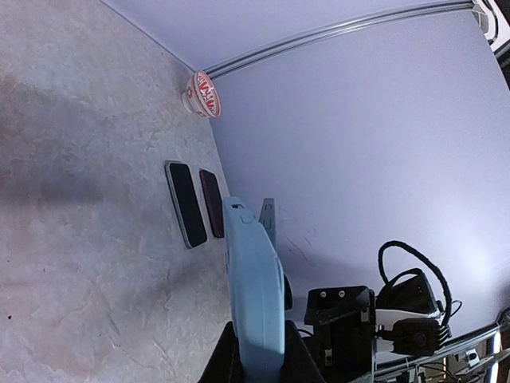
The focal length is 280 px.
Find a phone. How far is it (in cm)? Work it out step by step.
Pixel: (179, 179)
Opposite edges: (175, 162), (196, 246)
Apparent span = √((196 − 175)² + (246 − 162)²) = 87 px
Actual span ≈ 14.8 cm
Distance = focal length × actual span ÷ apparent span = 280 × 14.8 ÷ 87 = 47.6 cm
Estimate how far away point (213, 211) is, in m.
0.572
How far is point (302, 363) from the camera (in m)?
0.064
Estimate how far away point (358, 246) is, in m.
0.721
